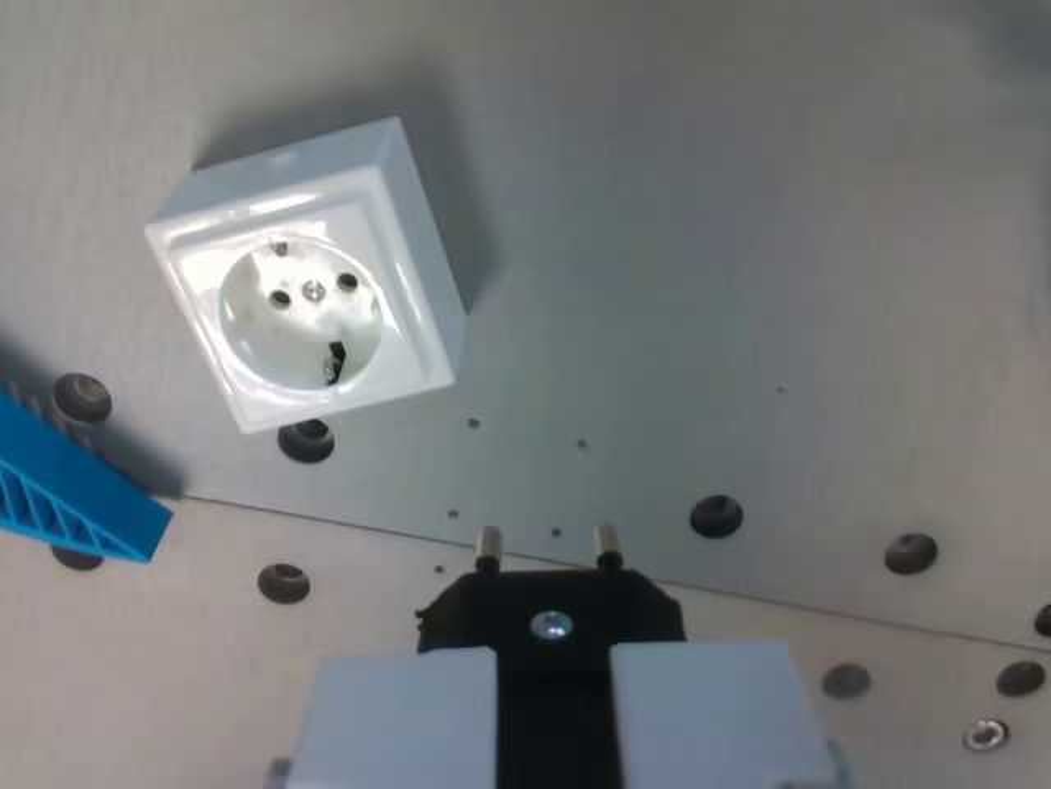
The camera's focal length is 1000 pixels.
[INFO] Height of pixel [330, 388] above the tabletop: 5.0 cm
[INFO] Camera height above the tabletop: 28.2 cm
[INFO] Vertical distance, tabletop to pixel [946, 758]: 0.0 cm
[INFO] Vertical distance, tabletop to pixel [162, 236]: 4.8 cm
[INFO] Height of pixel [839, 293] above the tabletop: 0.0 cm
